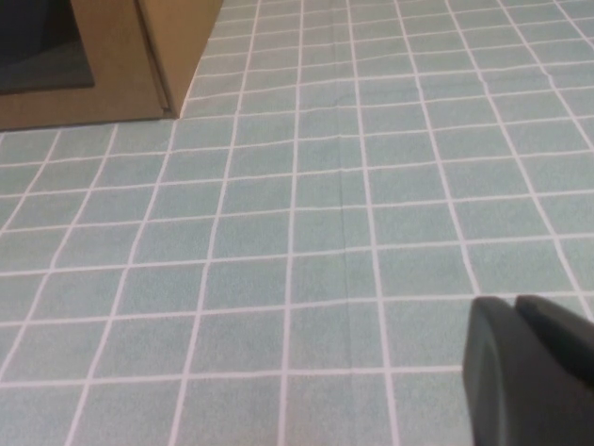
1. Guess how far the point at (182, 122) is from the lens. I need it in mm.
450 millimeters
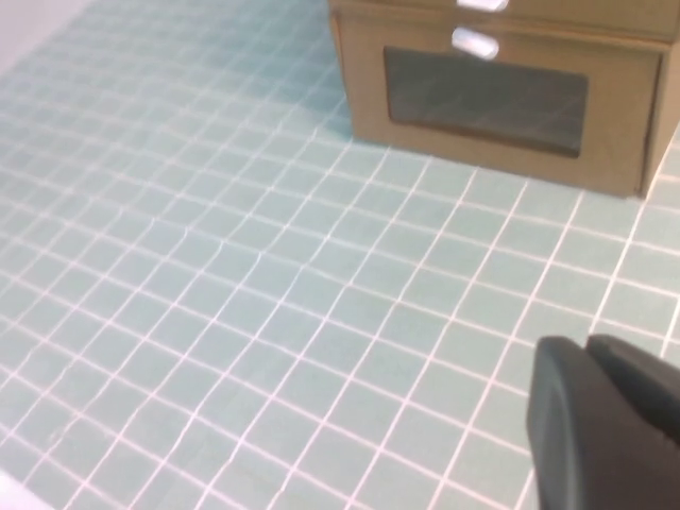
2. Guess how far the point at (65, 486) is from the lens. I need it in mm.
476 millimeters
